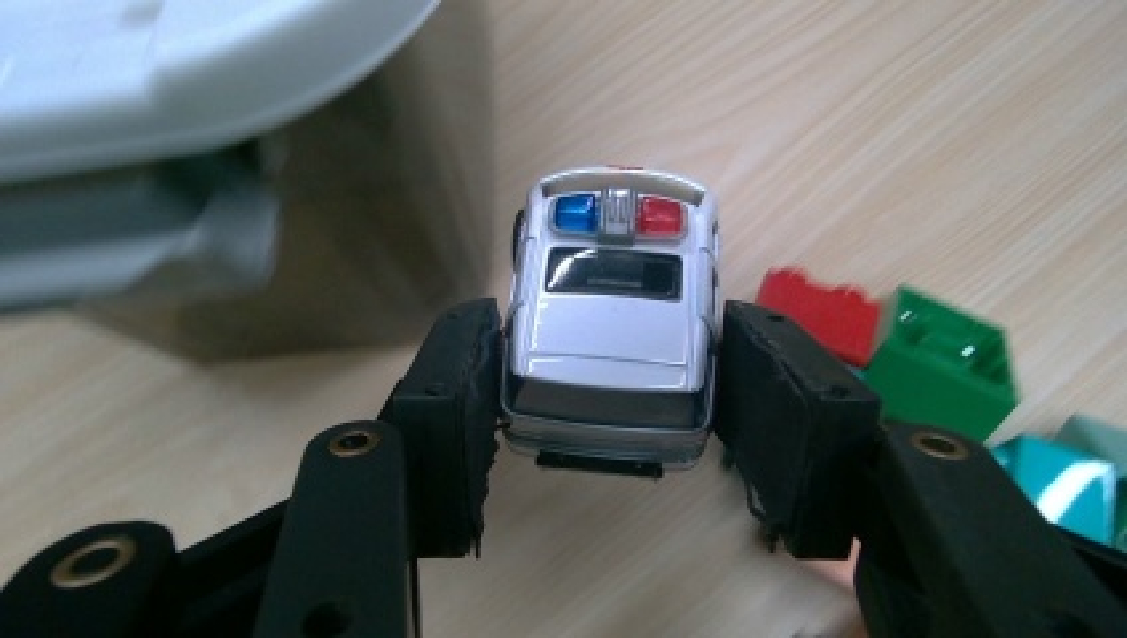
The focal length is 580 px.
Query: Compared with the right side of the image, does the left side show more or less of the green brick located at (936,373)?
Result: less
Query: In a right-to-left scan of the image, is the green brick located at (936,373) met before or after the midpoint?
Result: before
